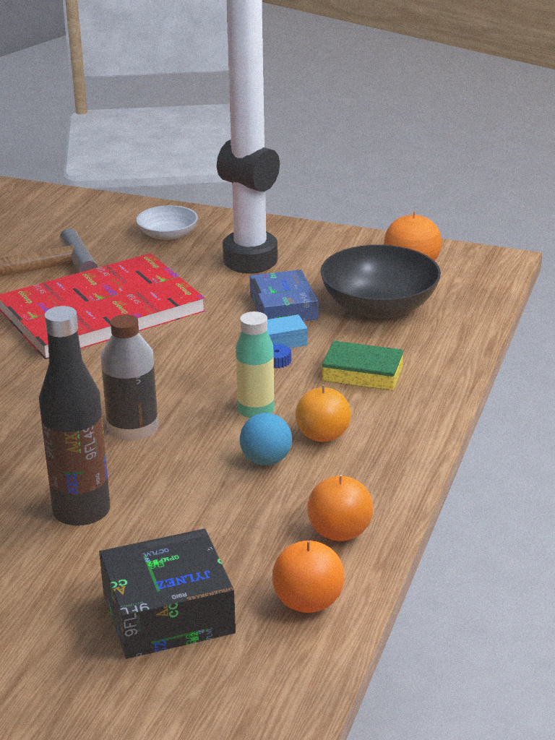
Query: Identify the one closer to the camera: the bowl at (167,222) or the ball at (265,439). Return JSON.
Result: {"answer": "ball"}
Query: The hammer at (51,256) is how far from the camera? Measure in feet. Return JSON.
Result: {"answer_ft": 6.1}
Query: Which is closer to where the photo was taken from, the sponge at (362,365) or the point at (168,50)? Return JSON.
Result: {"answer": "sponge at (362,365)"}
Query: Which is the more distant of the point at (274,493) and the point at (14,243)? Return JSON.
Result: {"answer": "point at (14,243)"}
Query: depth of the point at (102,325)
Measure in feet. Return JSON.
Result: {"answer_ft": 5.6}
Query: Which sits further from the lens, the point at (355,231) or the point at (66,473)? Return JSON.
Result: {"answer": "point at (355,231)"}
